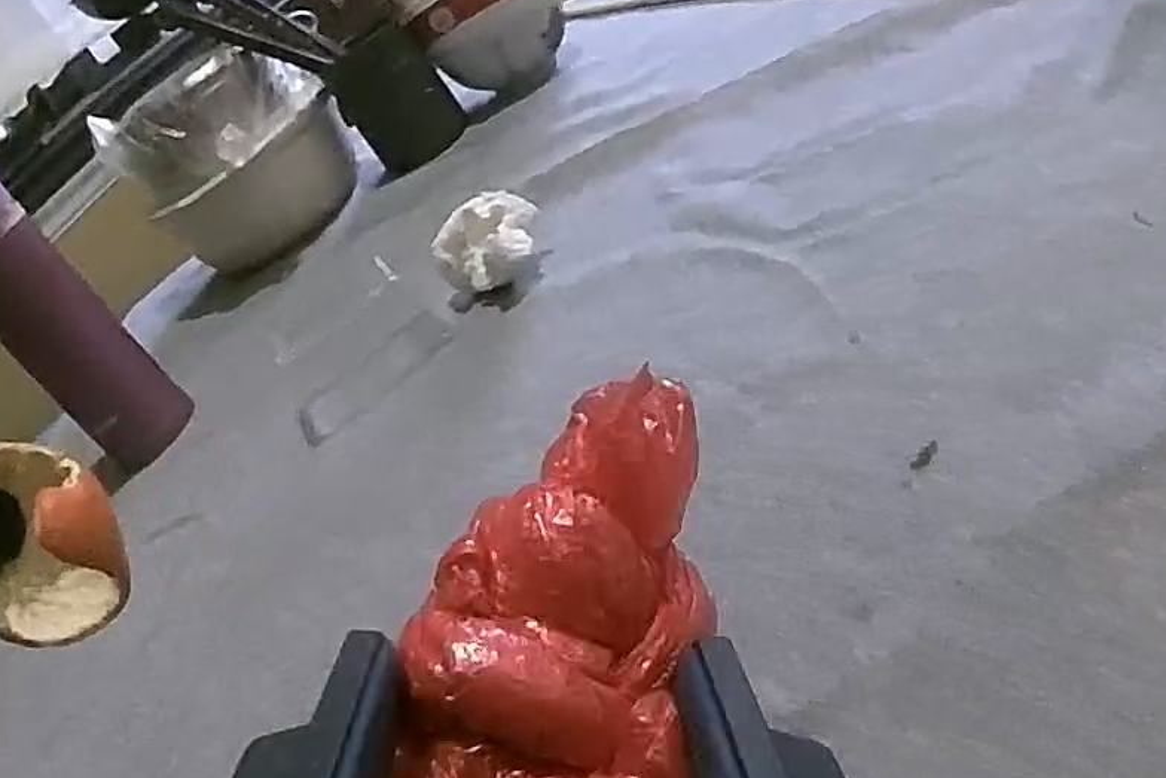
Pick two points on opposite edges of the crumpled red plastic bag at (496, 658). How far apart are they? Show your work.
True size: about 3.7 cm
Opposite edges: (396, 652), (676, 670)
Apparent size = sqrt((676 - 396)^2 + (670 - 652)^2) = 281 px
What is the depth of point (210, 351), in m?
0.604
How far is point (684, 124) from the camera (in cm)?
47.3
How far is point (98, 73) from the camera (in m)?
1.106
